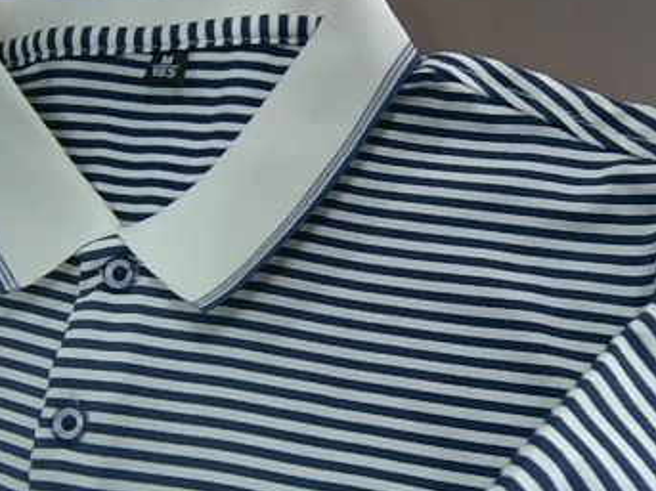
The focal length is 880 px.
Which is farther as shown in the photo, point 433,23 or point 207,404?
point 433,23

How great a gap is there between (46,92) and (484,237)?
0.569 ft

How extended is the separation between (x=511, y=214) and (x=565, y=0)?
0.079 metres

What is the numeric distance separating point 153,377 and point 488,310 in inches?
4.28

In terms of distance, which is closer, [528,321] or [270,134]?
[528,321]

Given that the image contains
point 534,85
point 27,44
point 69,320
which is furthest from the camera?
point 27,44

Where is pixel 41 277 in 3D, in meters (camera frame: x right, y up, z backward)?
(-0.095, -0.011, -0.306)

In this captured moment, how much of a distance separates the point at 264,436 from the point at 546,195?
114 mm

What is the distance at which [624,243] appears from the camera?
25.6 centimetres

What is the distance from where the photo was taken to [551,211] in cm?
26.7

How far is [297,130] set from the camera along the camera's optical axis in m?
0.295

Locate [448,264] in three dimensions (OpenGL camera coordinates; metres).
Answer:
(0.037, -0.006, -0.272)

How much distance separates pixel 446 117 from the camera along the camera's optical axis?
28.7 cm

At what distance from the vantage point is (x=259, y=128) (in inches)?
11.89

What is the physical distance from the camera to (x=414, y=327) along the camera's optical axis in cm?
26.9

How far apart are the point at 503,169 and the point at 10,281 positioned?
0.553ft

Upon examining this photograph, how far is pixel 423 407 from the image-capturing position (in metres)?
0.261

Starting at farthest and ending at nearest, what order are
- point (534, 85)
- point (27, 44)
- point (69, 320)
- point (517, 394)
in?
point (27, 44) → point (69, 320) → point (534, 85) → point (517, 394)

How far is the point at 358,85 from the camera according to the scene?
0.950 ft

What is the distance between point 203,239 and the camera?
11.52 inches

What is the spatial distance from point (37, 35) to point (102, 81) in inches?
1.26

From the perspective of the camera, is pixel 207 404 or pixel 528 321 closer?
pixel 528 321

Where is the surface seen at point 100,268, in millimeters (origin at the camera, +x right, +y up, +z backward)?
(-75, -8, -304)
